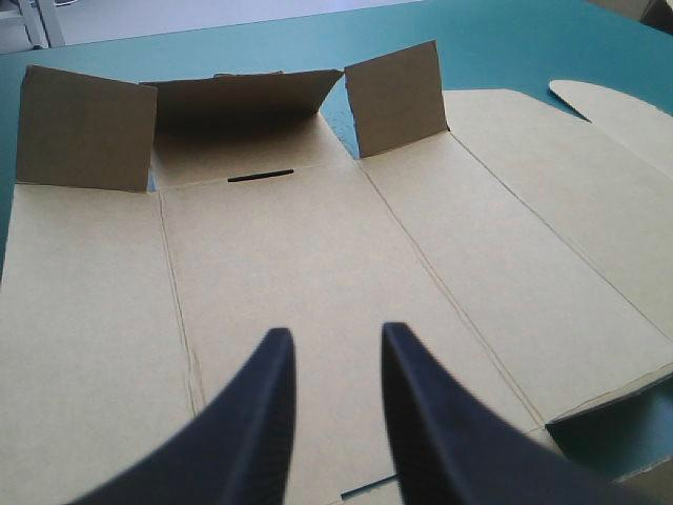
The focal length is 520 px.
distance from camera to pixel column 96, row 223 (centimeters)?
I'd estimate 41.9 centimeters.
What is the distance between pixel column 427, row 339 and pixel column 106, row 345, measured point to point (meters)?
Somewhere around 0.206 meters.
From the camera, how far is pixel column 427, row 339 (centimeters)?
The depth is 34.6 centimeters.
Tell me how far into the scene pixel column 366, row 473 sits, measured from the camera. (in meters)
It's about 0.279 meters away.
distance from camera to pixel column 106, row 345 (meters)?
The depth is 0.332 meters.
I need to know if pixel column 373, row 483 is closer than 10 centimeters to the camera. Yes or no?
no
